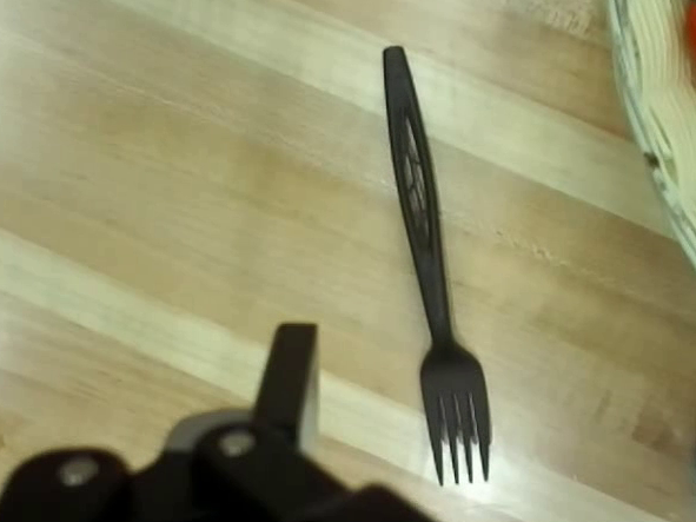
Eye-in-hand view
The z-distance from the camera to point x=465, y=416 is thirty-four centimetres.
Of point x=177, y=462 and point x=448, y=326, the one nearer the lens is point x=177, y=462.
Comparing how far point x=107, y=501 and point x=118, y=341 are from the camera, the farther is point x=118, y=341.
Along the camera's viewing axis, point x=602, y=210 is thirty-one centimetres out.
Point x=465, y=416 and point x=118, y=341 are fifteen centimetres apart.
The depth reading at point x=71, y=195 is thirty-six centimetres.
